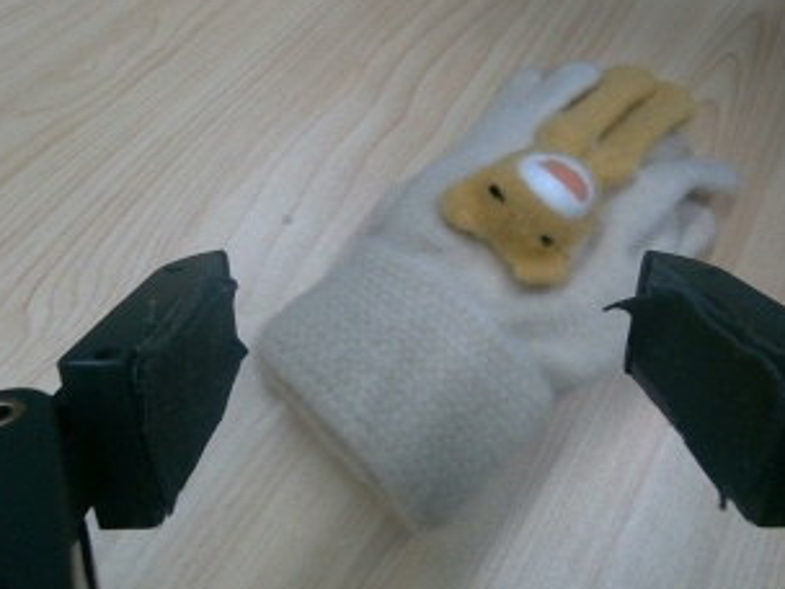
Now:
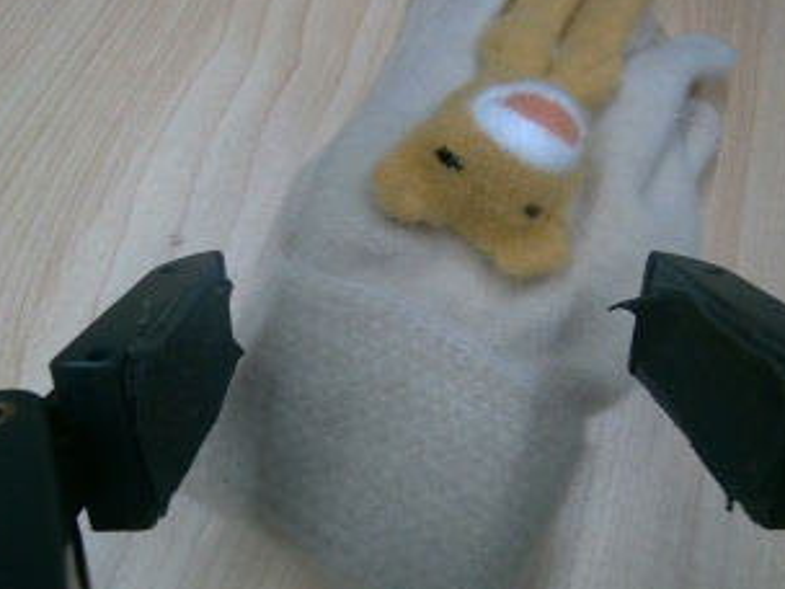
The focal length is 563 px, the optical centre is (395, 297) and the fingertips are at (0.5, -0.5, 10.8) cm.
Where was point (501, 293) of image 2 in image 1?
[512, 292]
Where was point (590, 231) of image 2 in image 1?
[586, 267]
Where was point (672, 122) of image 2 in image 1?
[668, 212]
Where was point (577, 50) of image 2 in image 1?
[608, 147]
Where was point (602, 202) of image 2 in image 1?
[600, 251]
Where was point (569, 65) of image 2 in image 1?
[598, 155]
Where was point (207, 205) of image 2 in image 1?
[315, 200]
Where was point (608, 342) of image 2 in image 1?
[580, 343]
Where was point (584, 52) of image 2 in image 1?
[613, 149]
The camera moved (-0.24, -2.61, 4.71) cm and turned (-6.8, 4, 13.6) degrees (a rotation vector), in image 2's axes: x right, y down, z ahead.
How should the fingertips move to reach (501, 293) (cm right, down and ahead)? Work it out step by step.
In image 1: (512, 292)
Lens distortion: small
Without the rotation = (512, 292) rotated by (6.8, -4, -13.6) degrees = (461, 203)
Shift in y = 203 - 293 = -90 px
Pixels from centre = 203 - 297 = -94 px
Depth = (focal length * move down - pixels from centre * move ahead) / shift = (563 * (-2.61) - (-94) * 4.71) / (-90) = (-1469.43 - (-442.74)) / (-90) = -1026.69 / (-90) = 11.4 cm
Right of the camera = (x - centre x) * depth / focal length = (501 - 395) * 11.4 / 563 = 2.1 cm
Down from the camera = (y - centre y) * depth / focal length = (293 - 297) * 11.4 / 563 = -0.1 cm
From the fingertips = (right, down, depth) - fingertips = (2.1, -0.1, 11.4) - (0.5, -0.5, 10.8) = (1.6, 0.4, 0.6) cm
Would closing now pinch that exact spot? yes
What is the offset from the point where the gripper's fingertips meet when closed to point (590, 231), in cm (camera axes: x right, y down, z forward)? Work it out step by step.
In image 1: (586, 267)
Lens distortion: small
Without the rotation = (586, 267) rotated by (6.8, -4, -13.6) degrees = (526, 161)
Shift in y = 161 - 231 = -70 px
Pixels from centre = 161 - 297 = -136 px
Depth = (focal length * move down - pixels from centre * move ahead) / shift = (563 * (-2.61) - (-136) * 4.71) / (-70) = (-1469.43 - (-640.56)) / (-70) = -828.87 / (-70) = 11.8 cm
Right of the camera = (x - centre x) * depth / focal length = (590 - 395) * 11.8 / 563 = 4.1 cm
Down from the camera = (y - centre y) * depth / focal length = (231 - 297) * 11.8 / 563 = -1.4 cm
From the fingertips = (right, down, depth) - fingertips = (4.1, -1.4, 11.8) - (0.5, -0.5, 10.8) = (3.6, -0.9, 1.0) cm
Would closing now pinch that exact spot? maybe
